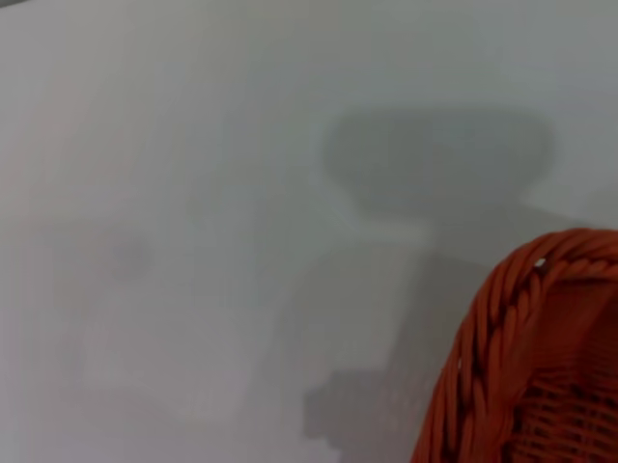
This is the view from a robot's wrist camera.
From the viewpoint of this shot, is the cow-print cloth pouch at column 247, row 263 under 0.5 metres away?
The camera can't see the cow-print cloth pouch from here.

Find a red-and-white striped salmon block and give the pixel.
This image doesn't seem to have a red-and-white striped salmon block in it.

